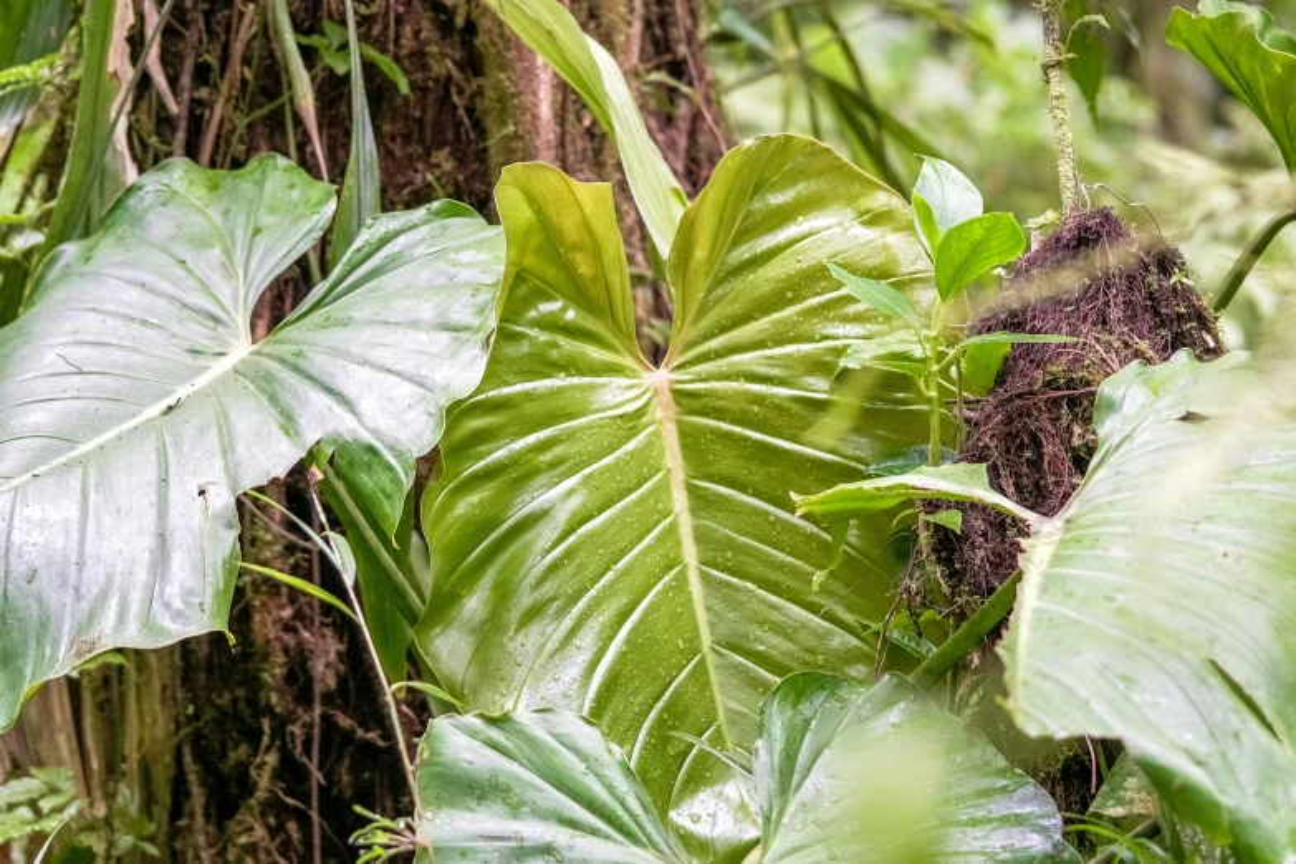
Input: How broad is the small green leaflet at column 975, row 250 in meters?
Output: 0.04 m.
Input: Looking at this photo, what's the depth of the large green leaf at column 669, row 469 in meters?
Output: 1.26 m.
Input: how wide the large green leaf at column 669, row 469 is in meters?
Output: 0.34 m.
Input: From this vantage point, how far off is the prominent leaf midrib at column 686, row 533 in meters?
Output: 1.24 m.
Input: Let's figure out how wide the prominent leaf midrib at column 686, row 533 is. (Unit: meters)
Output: 0.01 m.
